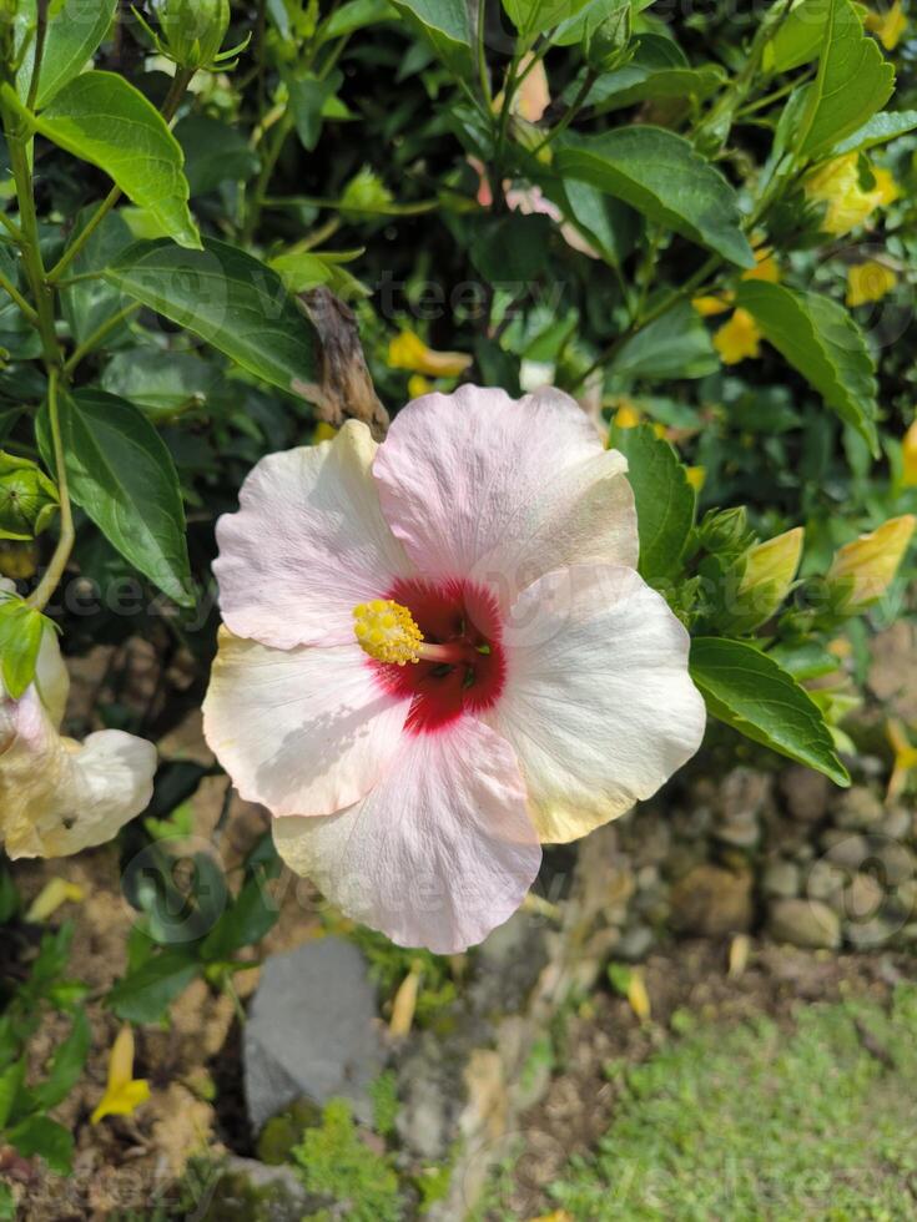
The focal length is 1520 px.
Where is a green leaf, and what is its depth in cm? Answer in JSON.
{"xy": [125, 484], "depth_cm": 40.7}
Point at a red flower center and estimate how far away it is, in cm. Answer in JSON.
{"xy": [465, 645], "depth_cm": 41.5}
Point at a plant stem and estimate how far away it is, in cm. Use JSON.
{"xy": [64, 503], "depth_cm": 38.9}
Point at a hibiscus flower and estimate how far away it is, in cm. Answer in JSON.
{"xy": [444, 656], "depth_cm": 40.6}
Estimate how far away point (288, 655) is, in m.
0.392
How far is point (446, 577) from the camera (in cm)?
40.3
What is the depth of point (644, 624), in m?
0.365
